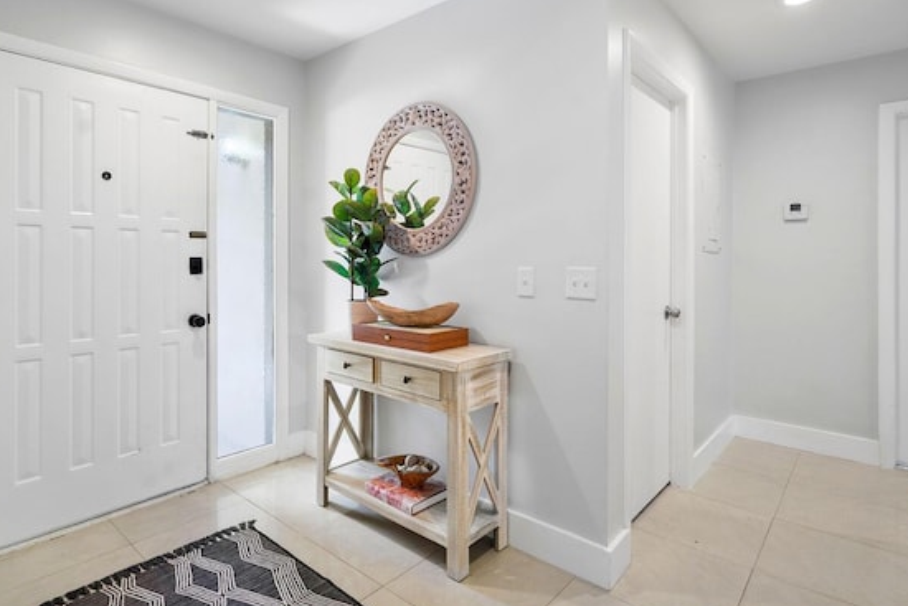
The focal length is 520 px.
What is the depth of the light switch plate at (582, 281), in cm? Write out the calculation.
Endpoints: (580, 266), (580, 300)
Physical size ≈ 13.2 cm
Apparent size = 300 - 266 = 34 px
Depth = focal length · physical size / apparent size = 520 · 13.2 / 34 = 201.9 cm
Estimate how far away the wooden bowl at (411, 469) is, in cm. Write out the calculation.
Endpoints: (377, 465), (439, 465)
Physical size ≈ 28.0 cm
Apparent size = 439 - 377 = 62 px
Depth = focal length · physical size / apparent size = 520 · 28.0 / 62 = 234.8 cm
